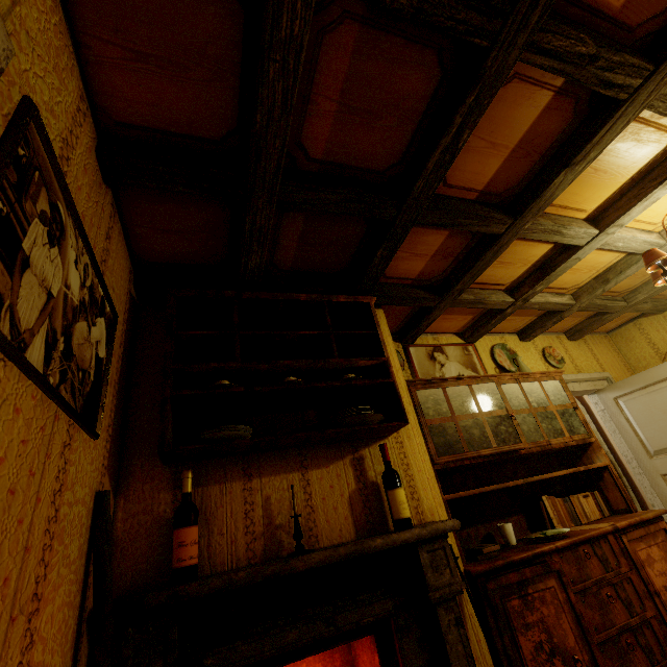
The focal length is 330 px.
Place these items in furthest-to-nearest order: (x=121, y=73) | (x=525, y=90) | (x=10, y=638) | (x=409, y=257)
(x=409, y=257) > (x=525, y=90) > (x=121, y=73) > (x=10, y=638)

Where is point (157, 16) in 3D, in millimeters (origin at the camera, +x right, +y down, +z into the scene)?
(-600, -1084, 1140)

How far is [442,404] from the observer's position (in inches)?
104

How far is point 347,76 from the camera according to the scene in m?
1.40

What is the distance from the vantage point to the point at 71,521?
3.67ft

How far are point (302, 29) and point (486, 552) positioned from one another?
112 inches

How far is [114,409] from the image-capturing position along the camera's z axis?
163 cm

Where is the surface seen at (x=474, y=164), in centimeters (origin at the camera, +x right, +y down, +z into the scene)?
(80, -96, 189)

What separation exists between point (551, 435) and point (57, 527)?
10.7 feet

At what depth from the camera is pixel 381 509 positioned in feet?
6.54

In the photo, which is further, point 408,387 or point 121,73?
point 408,387

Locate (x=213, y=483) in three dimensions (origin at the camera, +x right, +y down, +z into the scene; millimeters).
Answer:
(-650, 808, 1802)

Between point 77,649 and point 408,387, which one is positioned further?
point 408,387

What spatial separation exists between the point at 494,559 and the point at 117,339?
2.54m

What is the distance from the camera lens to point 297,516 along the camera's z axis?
5.73 ft

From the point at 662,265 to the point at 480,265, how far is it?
3.73 ft

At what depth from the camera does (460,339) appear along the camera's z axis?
3771mm

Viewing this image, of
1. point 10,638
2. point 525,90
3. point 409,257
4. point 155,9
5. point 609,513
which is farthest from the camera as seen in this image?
point 609,513

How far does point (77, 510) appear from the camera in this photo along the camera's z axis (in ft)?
3.84

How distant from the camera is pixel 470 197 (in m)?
2.10

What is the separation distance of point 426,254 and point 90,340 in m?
2.13

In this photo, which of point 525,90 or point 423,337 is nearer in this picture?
point 525,90

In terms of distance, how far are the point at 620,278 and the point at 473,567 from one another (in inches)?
115
